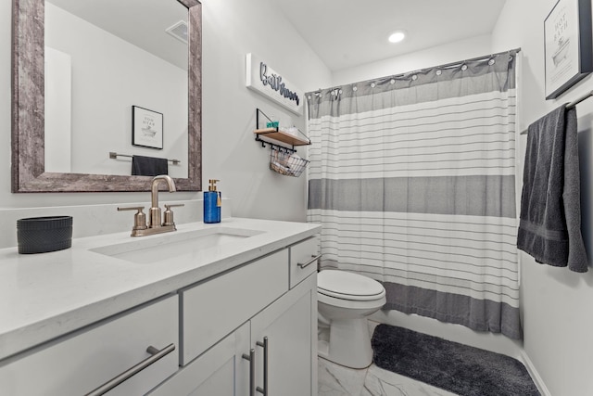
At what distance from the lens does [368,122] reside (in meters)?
2.12

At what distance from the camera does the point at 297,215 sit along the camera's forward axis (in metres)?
2.25

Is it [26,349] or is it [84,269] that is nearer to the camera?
[26,349]

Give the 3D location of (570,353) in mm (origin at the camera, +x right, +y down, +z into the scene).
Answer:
(1154, 656, 1101)

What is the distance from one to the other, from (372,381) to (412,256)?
0.88m

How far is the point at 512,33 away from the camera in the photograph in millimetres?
1753

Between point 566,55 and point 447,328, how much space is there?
172 centimetres

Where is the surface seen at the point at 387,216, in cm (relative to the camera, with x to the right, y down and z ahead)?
(71, 14, 203)

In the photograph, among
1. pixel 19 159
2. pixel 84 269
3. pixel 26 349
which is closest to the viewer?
pixel 26 349

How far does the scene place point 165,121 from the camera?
1.16 meters

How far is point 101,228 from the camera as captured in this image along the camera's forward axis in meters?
0.92

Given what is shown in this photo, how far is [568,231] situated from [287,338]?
116 cm

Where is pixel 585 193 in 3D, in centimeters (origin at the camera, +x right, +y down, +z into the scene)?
(114, -2, 103)

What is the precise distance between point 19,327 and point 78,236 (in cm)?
67

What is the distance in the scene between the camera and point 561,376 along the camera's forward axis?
1.16 m

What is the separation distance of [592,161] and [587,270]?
0.41 m

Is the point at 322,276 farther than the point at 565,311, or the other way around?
the point at 322,276

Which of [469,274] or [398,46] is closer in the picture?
[469,274]

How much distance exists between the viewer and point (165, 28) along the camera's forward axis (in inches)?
45.9

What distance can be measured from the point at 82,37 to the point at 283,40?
4.77 feet

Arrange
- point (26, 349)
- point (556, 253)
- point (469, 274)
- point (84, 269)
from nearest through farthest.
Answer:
point (26, 349), point (84, 269), point (556, 253), point (469, 274)

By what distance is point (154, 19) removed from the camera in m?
1.13

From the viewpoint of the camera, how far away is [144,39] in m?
1.08
